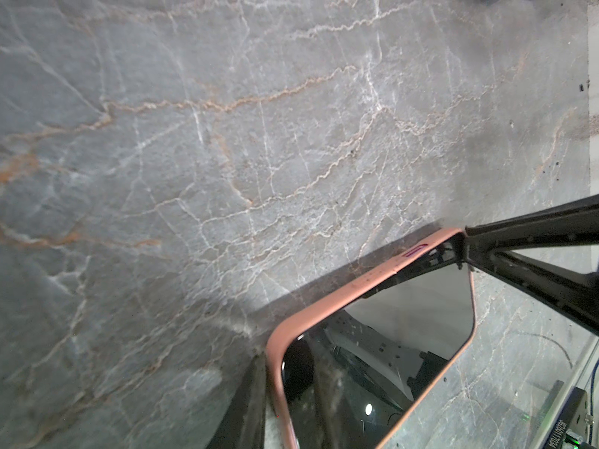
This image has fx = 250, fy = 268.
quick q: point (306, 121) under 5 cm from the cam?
No.

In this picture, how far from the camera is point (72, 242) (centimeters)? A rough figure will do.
Point (72, 242) sits about 7 cm away.

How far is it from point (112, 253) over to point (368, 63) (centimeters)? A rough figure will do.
About 13 cm apart.

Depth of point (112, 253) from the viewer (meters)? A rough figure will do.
Around 0.07 m.

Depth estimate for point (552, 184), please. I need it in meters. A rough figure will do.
Maybe 0.29 m.

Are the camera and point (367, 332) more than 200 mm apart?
No.

